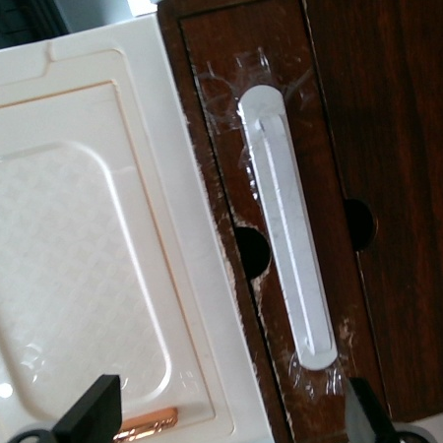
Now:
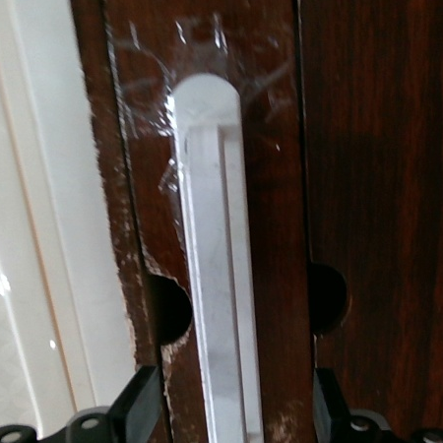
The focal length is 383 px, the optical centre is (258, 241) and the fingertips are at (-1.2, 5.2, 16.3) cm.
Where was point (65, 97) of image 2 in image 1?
[167, 116]
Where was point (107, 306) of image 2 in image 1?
[208, 259]
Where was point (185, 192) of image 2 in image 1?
[264, 157]
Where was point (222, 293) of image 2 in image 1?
[298, 217]
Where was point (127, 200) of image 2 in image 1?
[217, 176]
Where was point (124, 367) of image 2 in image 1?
[224, 304]
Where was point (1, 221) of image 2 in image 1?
[128, 209]
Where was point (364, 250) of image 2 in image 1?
[380, 184]
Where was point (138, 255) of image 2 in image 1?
[228, 214]
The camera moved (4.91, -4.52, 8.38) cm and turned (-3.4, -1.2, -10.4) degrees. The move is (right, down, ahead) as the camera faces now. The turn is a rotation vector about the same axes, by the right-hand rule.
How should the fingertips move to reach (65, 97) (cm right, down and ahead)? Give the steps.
Same point in image 1: (167, 116)
Lens distortion: small
Without the rotation = (167, 116) rotated by (3.4, 1.2, 10.4) degrees = (200, 77)
Disparity in x = 200 − 65 = 135 px
Pixels from centre = 200 − 258 = -58 px
Depth = (focal length × move right − pixels from centre × move ahead) ÷ disparity = (383 × 4.91 − (-58) × 8.38) ÷ 135 = (1880.53 − (-486.04)) ÷ 135 = 2366.57 ÷ 135 = 17.5 cm
Right of the camera = (x − centre x) × depth ÷ focal length = (65 − 258) × 17.5 ÷ 383 = -8.8 cm
Down from the camera = (y − centre y) × depth ÷ focal length = (97 − 241) × 17.5 ÷ 383 = -6.6 cm
From the fingertips = (right, down, depth) − fingertips = (-8.8, -6.6, 17.5) − (-1.2, 5.2, 16.3) = (-7.6, -11.8, 1.2) cm
Would closing now pinch that exact spot? no
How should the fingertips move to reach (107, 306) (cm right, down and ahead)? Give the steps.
Same point in image 1: (208, 259)
Lens distortion: small
Without the rotation = (208, 259) rotated by (3.4, 1.2, 10.4) degrees = (216, 228)
Disparity in x = 216 − 107 = 109 px
Pixels from centre = 216 − 258 = -42 px
Depth = (focal length × move right − pixels from centre × move ahead) ÷ disparity = (383 × 4.91 − (-42) × 8.38) ÷ 109 = (1880.53 − (-351.96)) ÷ 109 = 2232.49 ÷ 109 = 20.5 cm
Right of the camera = (x − centre x) × depth ÷ focal length = (107 − 258) × 20.5 ÷ 383 = -8.1 cm
Down from the camera = (y − centre y) × depth ÷ focal length = (306 − 241) × 20.5 ÷ 383 = 3.5 cm
From the fingertips = (right, down, depth) − fingertips = (-8.1, 3.5, 20.5) − (-1.2, 5.2, 16.3) = (-6.9, -1.7, 4.2) cm
Would closing now pinch that exact spot? no
